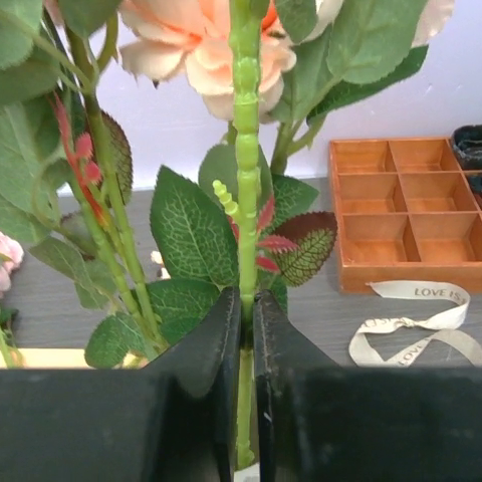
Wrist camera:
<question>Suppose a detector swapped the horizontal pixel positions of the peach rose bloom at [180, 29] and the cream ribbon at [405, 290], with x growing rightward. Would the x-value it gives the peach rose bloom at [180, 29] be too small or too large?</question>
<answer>too large</answer>
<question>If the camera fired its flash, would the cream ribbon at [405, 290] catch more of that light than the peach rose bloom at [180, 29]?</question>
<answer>no</answer>
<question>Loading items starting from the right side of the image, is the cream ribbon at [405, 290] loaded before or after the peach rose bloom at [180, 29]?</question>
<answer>before</answer>
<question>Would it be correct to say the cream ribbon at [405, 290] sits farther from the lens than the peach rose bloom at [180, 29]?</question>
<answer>yes</answer>
